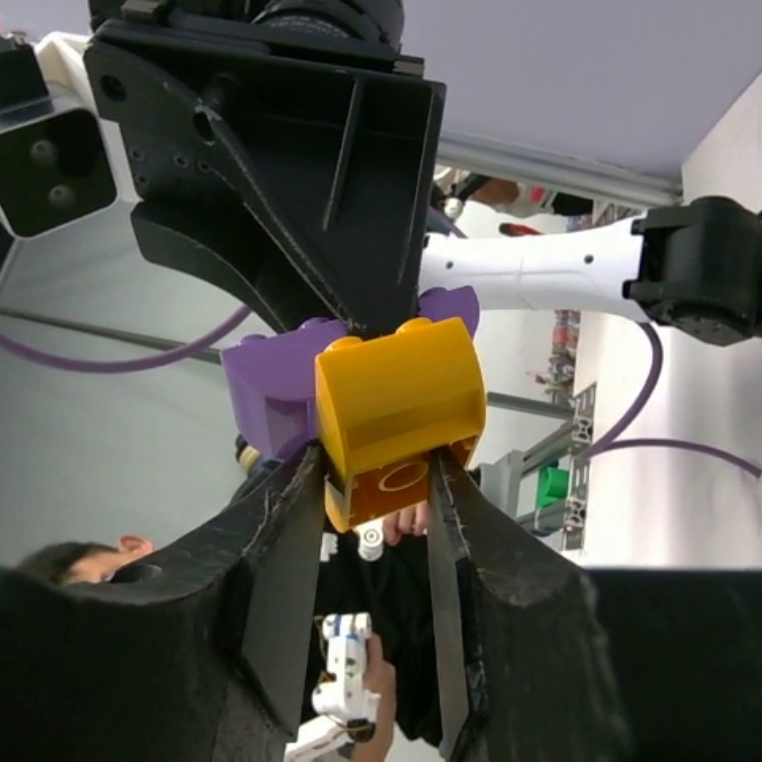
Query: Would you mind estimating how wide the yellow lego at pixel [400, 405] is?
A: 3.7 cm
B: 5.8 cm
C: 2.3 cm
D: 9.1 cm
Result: A
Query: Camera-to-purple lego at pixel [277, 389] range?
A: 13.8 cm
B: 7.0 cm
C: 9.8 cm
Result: A
